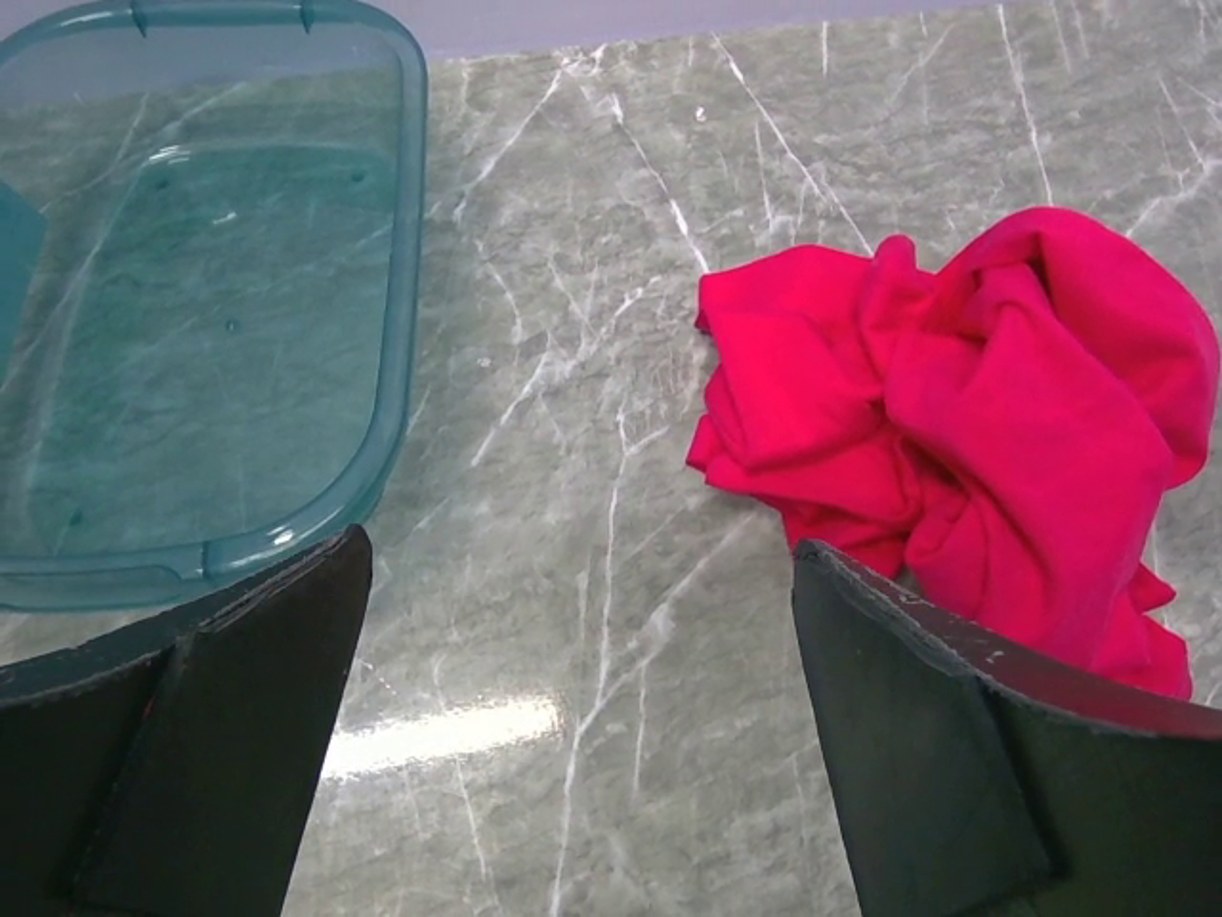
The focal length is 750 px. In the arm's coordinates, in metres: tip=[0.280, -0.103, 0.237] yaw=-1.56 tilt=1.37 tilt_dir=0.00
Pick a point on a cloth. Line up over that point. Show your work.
Cloth: at (978, 425)
Going straight down, the gripper lands at: (574, 730)
Offset right in the picture ≈ 0.167 m
Offset up in the picture ≈ 0.111 m
Picture right, in the arm's axes = (cos(yaw), sin(yaw)) = (cos(-1.56), sin(-1.56)) = (0.011, -1.000)
Picture up, in the arm's axes = (-sin(yaw), cos(yaw)) = (1.000, 0.011)
Move = offset right × picture right + offset up × picture up = 0.167 × (0.011, -1.000) + 0.111 × (1.000, 0.011) = (0.113, -0.166) m
New position = tip + move = (0.280, -0.103) + (0.113, -0.166) = (0.393, -0.269) m
Distance to move = √(0.113² + (-0.166)²) = 0.201 m
Lined up before the move (within 0.02 m)? 0.201 ≥ 0.02, so no
